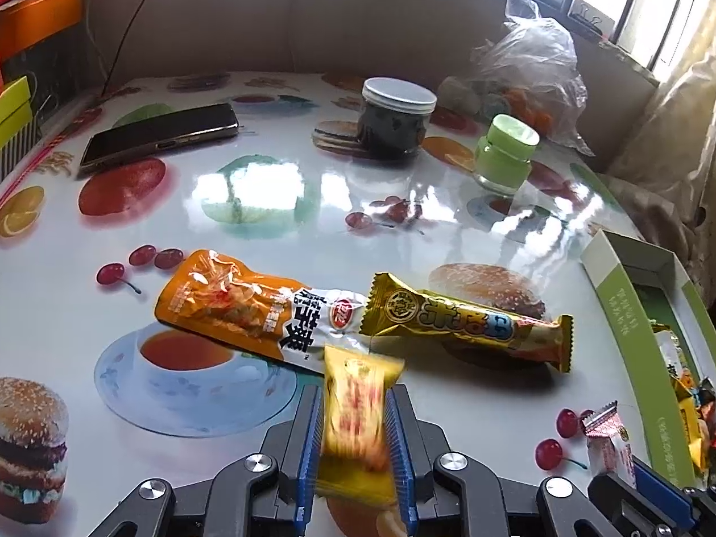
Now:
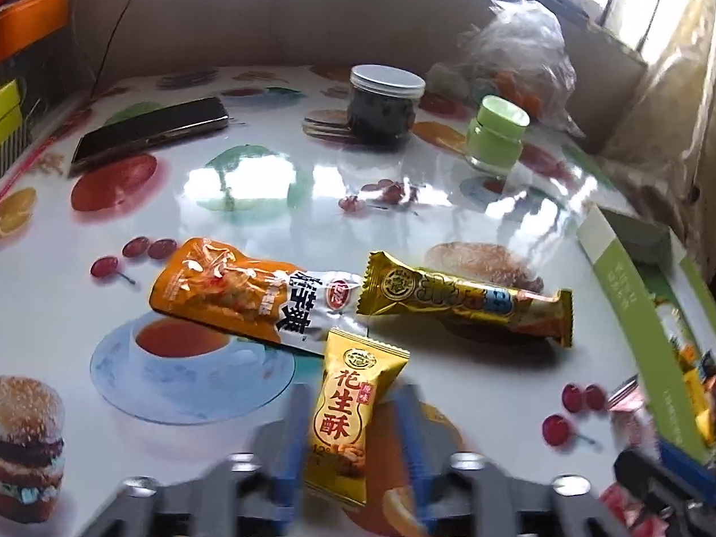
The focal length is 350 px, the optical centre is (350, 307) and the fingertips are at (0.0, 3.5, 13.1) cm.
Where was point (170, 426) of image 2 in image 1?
[173, 438]
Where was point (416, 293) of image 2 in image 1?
[419, 316]
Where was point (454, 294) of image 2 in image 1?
[456, 319]
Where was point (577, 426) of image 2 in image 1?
[570, 451]
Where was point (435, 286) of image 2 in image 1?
[437, 310]
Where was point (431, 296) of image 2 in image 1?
[434, 320]
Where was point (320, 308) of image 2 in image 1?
[323, 327]
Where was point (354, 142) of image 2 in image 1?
[363, 156]
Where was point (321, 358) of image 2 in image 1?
[322, 377]
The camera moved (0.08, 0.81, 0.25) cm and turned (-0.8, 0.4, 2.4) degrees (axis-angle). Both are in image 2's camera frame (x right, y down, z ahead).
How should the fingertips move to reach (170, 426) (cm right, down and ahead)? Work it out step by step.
Match in image 1: (173, 438)
Lens distortion: too large to triangulate
Depth by eye ≈ 13.8 cm
Right of the camera ≈ -8.2 cm
Down from the camera ≈ 5.5 cm
Offset = (right, down, depth) - fingertips = (-8.2, 5.5, 13.8) - (0.0, 3.5, 13.1) = (-8.2, 2.0, 0.7) cm
Is that point where the fingertips would close? no
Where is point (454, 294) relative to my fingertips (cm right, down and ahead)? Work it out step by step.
Match in image 1: (456, 319)
Lens distortion: small
Without the rotation = (456, 319) rotated by (0.8, -0.4, -2.4) degrees = (454, 310)
Shift in y = 310 - 294 = 16 px
Pixels from centre = 310 - 307 = 3 px
Depth = (focal length × move down - pixels from centre × move ahead) / shift = (350 × 0.81 - 3 × 0.25) / 16 = (283.5 - 0.75) / 16 = 282.75 / 16 = 17.7 cm
Right of the camera ≈ 5.4 cm
Down from the camera ≈ -0.6 cm
Offset = (right, down, depth) - fingertips = (5.4, -0.6, 17.7) - (0.0, 3.5, 13.1) = (5.4, -4.1, 4.6) cm
Is that point where the fingertips would close? no
